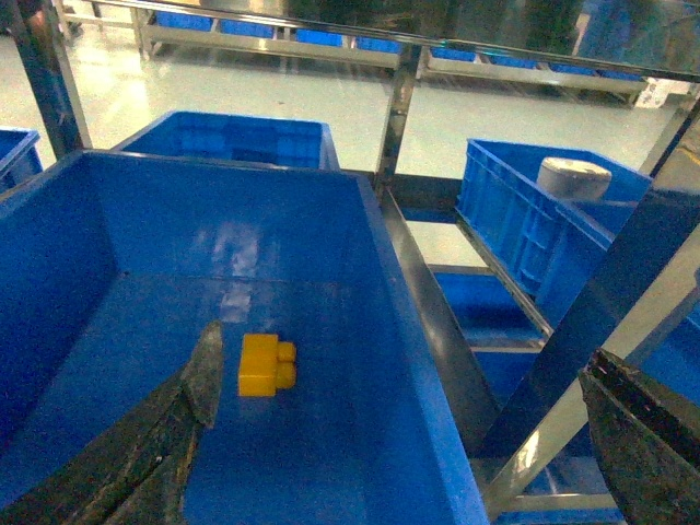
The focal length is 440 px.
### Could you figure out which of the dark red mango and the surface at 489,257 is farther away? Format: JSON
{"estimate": null}

